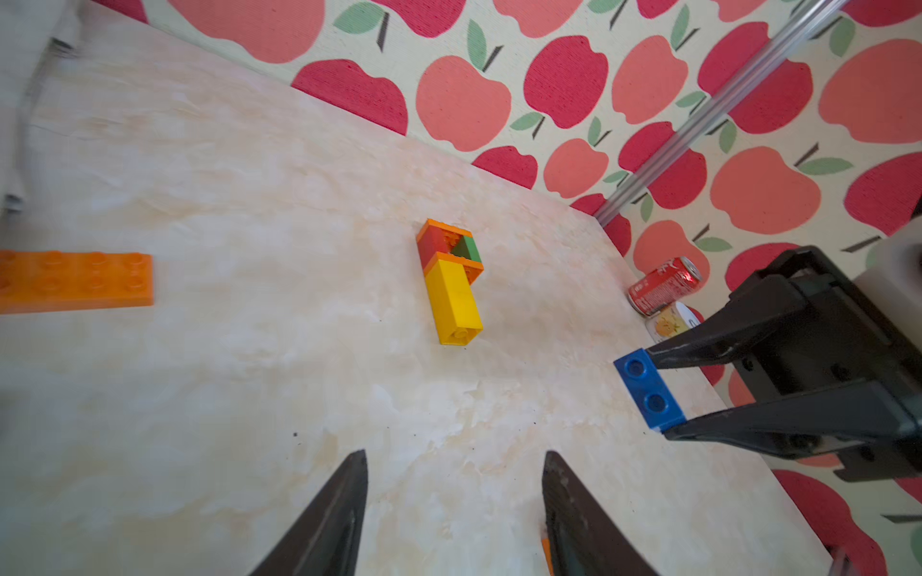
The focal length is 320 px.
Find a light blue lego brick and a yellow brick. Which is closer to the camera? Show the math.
Light blue lego brick: at (654, 401), depth ≈ 14.7 cm
Yellow brick: at (456, 313), depth ≈ 30.5 cm
Compare the depths: 14.7 < 30.5
Closer to the camera: light blue lego brick
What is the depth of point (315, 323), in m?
0.257
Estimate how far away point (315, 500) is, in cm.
7.3
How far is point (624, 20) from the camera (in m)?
0.535
